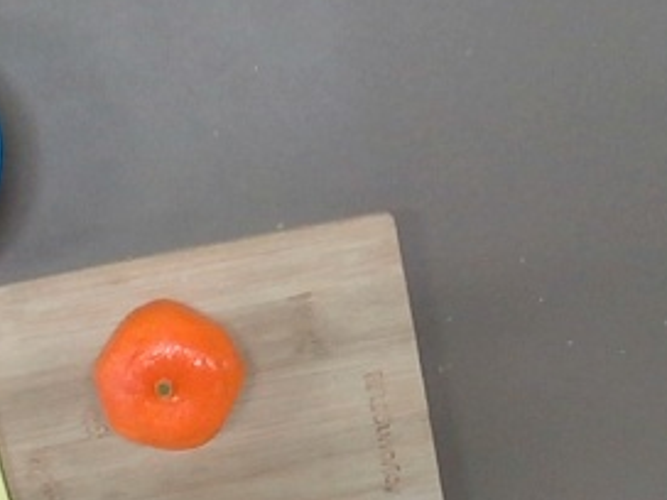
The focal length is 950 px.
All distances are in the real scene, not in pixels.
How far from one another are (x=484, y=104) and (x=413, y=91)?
4.0 centimetres

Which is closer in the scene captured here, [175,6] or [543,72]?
[175,6]

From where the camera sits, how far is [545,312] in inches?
21.61

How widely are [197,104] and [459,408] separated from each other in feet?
0.732

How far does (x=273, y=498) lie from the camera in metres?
0.518

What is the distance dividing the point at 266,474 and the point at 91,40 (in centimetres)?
25.3

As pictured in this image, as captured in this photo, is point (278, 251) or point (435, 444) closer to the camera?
point (278, 251)

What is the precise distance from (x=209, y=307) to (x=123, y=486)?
0.108 metres

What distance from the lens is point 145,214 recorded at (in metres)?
0.509

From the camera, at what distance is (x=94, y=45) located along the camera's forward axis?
0.498 metres

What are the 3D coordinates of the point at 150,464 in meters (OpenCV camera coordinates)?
(-0.099, 0.116, 0.506)

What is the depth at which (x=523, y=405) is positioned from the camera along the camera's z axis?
1.809 ft

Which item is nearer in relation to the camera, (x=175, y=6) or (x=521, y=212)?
(x=175, y=6)

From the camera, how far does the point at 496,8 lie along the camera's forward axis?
53.1cm

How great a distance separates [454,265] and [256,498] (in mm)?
168

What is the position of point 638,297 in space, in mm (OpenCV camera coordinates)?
(168, 27, 557)

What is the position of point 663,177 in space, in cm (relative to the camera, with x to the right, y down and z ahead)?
(18.0, -4.0, 55.4)

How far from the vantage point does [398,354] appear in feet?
1.714

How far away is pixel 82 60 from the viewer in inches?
19.58

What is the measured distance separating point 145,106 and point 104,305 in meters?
0.109

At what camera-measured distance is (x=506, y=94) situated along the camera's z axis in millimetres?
536
